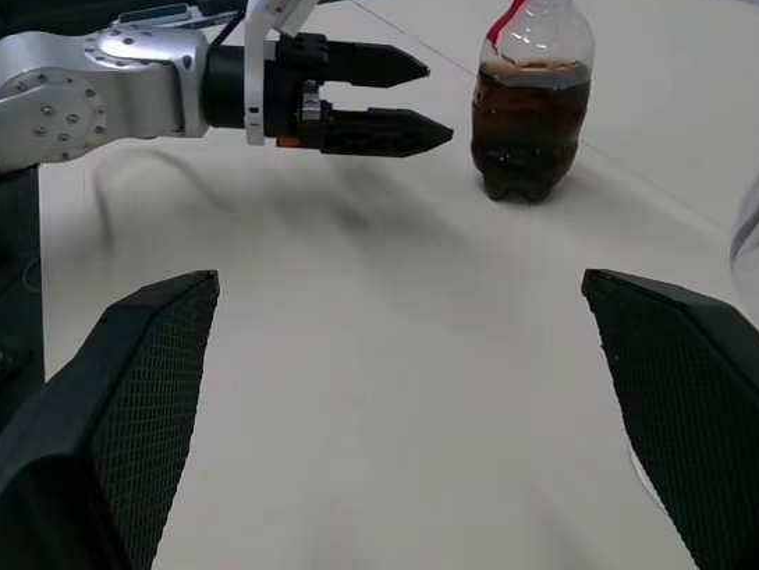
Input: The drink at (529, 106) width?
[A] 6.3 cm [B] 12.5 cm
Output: A
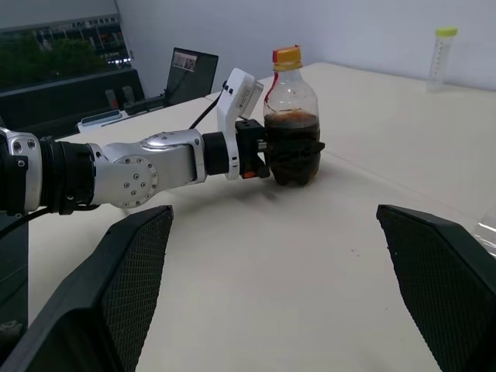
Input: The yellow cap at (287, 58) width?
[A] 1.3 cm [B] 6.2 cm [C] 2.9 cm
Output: C
